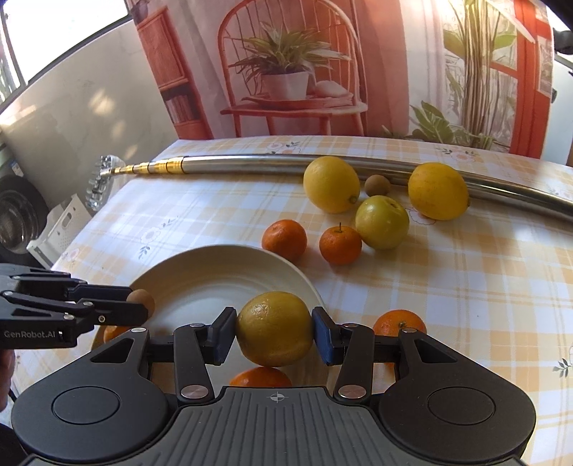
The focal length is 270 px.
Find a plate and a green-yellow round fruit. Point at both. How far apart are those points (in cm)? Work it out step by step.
Plate: pixel (196, 284), depth: about 23.9 cm
Green-yellow round fruit: pixel (331, 183), depth: about 24.3 cm
Gap in the image plane: about 15.5 cm
Depth gap = 24.3 - 23.9 = 0.4 cm
Total distance = sqrt(gap in the image plane^2 + depth gap^2) = sqrt(15.5^2 + 0.4^2) = 15.5 cm
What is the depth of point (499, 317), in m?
0.153
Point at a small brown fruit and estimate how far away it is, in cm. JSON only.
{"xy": [376, 185], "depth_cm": 26.7}
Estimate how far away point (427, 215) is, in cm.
23.1
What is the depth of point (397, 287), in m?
0.201
